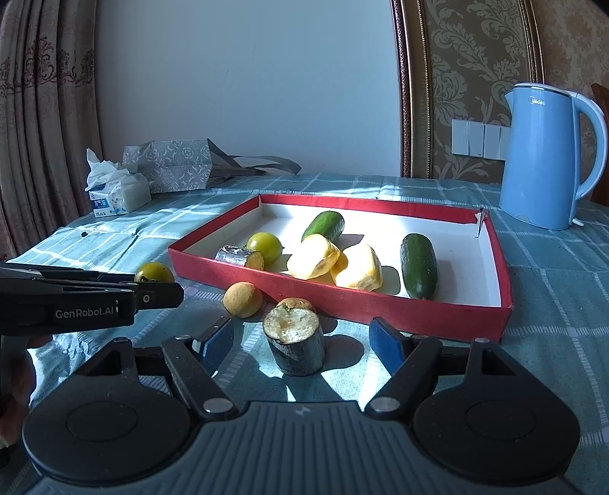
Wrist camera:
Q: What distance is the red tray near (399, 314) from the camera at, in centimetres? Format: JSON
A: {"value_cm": 18.3}
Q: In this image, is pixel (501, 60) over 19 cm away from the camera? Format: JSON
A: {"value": true}
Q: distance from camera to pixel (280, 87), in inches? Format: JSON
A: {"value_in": 28.2}
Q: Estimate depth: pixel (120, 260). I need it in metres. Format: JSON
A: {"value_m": 0.334}
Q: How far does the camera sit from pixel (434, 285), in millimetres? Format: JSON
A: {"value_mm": 203}
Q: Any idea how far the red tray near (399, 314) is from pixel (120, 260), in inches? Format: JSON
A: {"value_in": 13.8}
